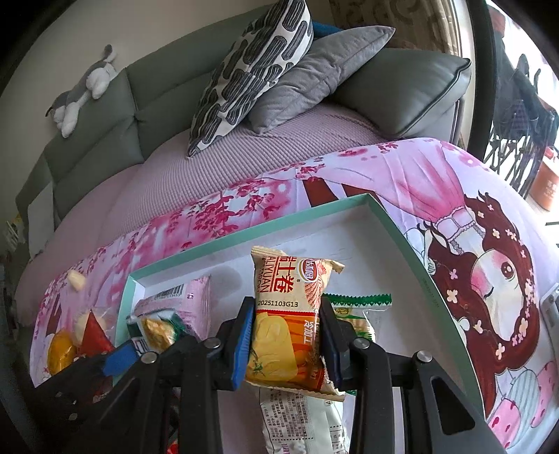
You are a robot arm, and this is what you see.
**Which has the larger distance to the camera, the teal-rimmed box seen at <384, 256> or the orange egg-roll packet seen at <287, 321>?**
the teal-rimmed box

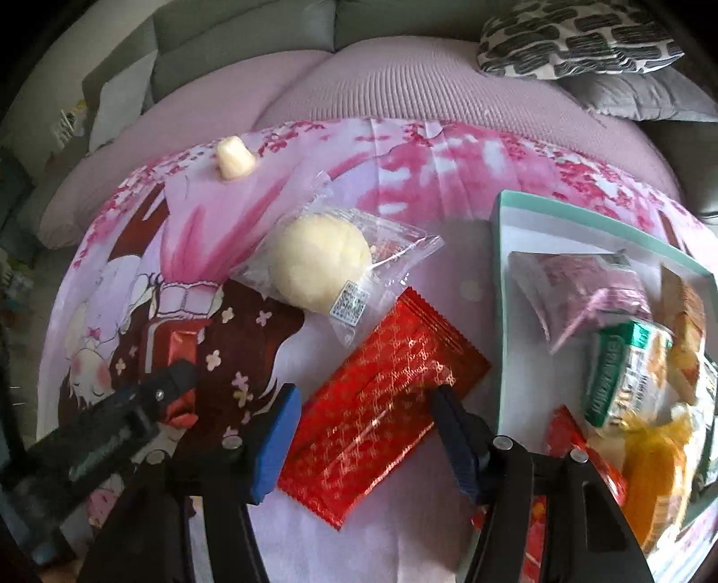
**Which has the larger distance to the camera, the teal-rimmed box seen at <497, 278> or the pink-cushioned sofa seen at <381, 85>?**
the pink-cushioned sofa

